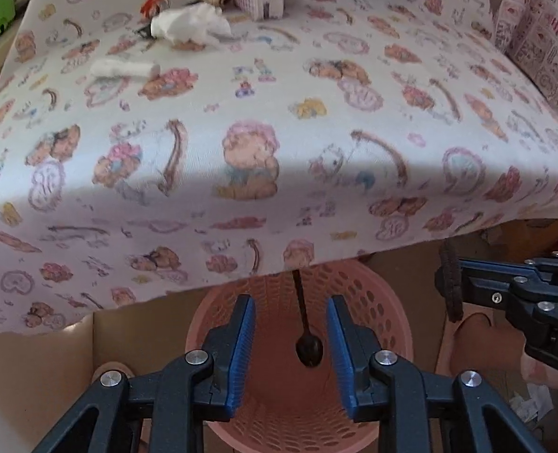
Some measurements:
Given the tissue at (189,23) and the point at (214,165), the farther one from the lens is the tissue at (189,23).
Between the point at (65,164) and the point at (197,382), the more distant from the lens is the point at (65,164).
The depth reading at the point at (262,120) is 0.13 m.
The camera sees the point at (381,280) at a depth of 0.31 m.
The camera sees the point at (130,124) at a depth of 0.12 m.
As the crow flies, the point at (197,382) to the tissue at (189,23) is 0.19 m.
